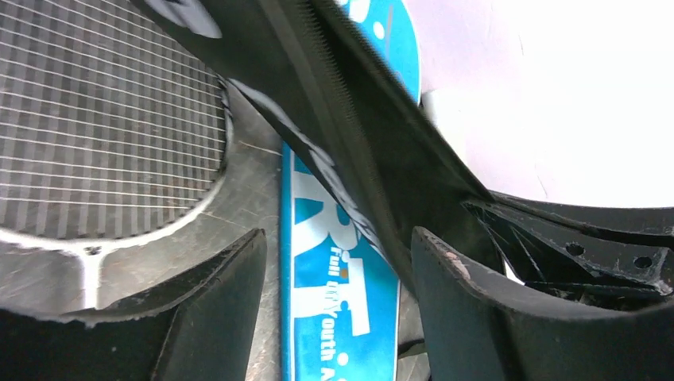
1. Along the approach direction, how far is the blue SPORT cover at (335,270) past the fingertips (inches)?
3.5
